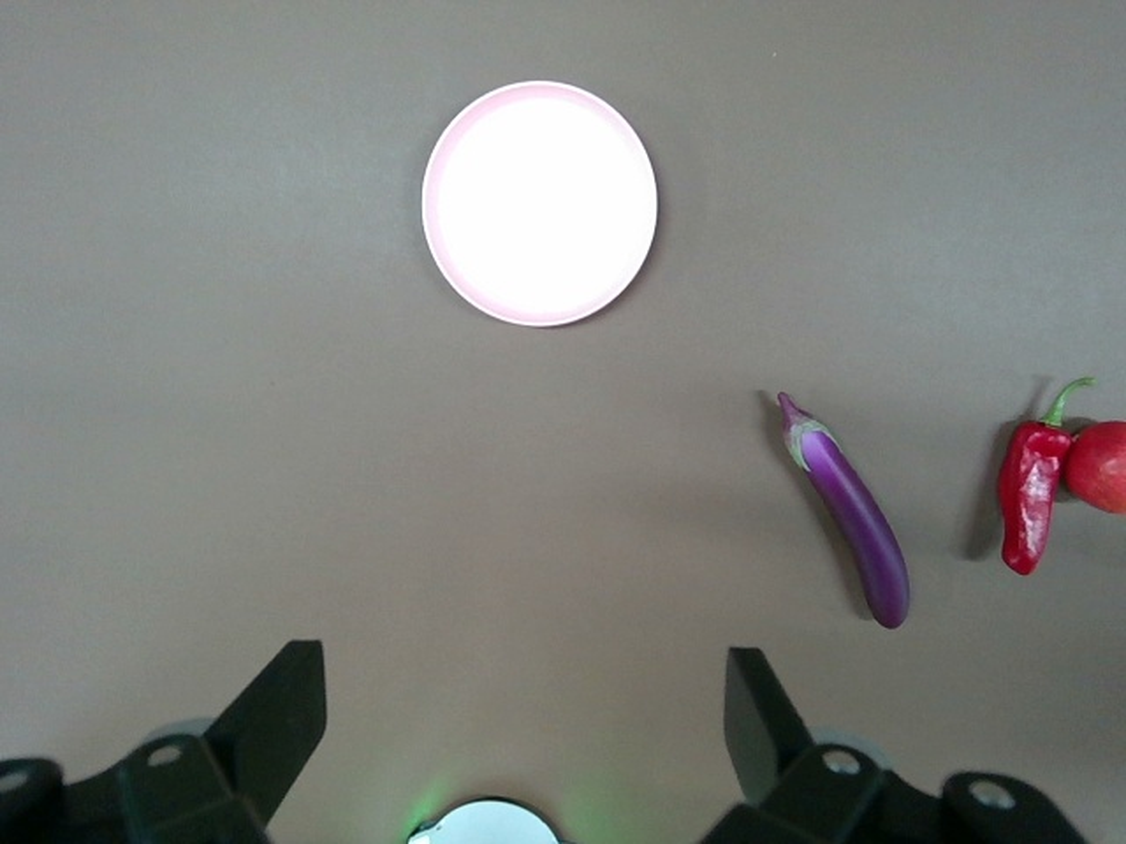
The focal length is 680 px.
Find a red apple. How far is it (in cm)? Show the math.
Location: (1096, 458)
Opposite edges: (1094, 424), (1094, 505)
Span in the image = 505 − 424 = 81 px
Actual span ≈ 7.0 cm
Distance from the camera = focal length × actual span ÷ span in the image = 680 × 7.0 ÷ 81 = 58.8 cm
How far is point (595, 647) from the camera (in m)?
0.682
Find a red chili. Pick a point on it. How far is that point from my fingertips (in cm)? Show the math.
Where the fingertips would meet: pixel (525, 687), depth ≈ 16.4 cm
Red chili: pixel (1038, 447), depth ≈ 58.9 cm
Ahead = object depth − fingertip depth = 58.9 − 16.4 = 42.5 cm
Right of the fingertips ≈ 42.0 cm
Down from the fingertips ≈ -4.7 cm
Distance = √(ahead² + right² + down²) = √(42.5² + 42.0² + (-4.7)²) = 59.9 cm
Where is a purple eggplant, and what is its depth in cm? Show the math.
Location: (882, 567)
Opposite edges: (796, 405), (905, 618)
Span in the image = √((905 − 796)² + (618 − 405)²) = 239 px
Actual span ≈ 22.4 cm
Distance from the camera = focal length × actual span ÷ span in the image = 680 × 22.4 ÷ 239 = 63.7 cm
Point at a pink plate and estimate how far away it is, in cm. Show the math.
Location: (537, 185)
Opposite edges: (485, 312), (593, 95)
Span in the image = √((593 − 485)² + (312 − 95)²) = 242 px
Actual span ≈ 19.9 cm
Distance from the camera = focal length × actual span ÷ span in the image = 680 × 19.9 ÷ 242 = 55.9 cm
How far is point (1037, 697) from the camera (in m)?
0.671
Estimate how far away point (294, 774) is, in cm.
13.3
